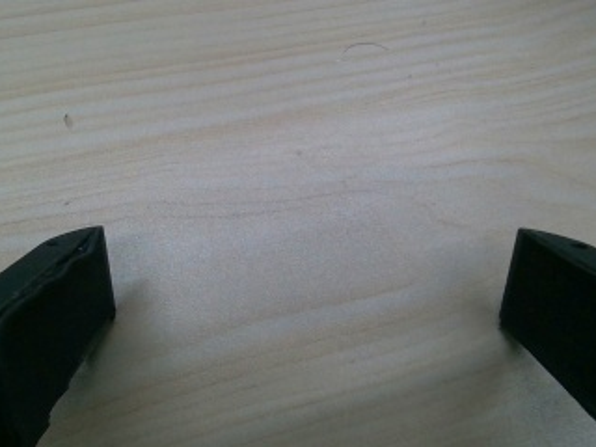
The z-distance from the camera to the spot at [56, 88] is 0.123 metres.
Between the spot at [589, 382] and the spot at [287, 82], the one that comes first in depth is the spot at [589, 382].
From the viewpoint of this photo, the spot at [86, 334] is 0.075 metres away.
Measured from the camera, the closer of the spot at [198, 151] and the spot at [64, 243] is the spot at [64, 243].
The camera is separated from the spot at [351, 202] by 0.110 metres.
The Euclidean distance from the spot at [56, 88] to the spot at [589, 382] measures 0.152 metres.
